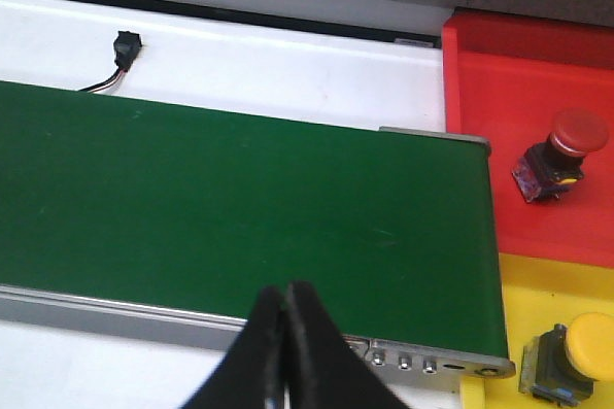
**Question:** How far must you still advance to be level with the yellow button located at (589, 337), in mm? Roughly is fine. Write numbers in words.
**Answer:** One hundred thirty-one millimetres

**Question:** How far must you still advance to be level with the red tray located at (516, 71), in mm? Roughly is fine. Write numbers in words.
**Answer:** Three hundred eighty-eight millimetres

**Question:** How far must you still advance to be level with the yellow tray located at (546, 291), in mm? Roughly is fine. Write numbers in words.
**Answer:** Two hundred nine millimetres

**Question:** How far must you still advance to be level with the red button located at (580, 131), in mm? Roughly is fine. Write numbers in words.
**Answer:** Two hundred thirty-seven millimetres

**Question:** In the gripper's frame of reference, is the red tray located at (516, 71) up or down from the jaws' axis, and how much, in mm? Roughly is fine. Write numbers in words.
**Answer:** Up by four millimetres

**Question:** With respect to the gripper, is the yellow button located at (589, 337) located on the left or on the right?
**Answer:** Right

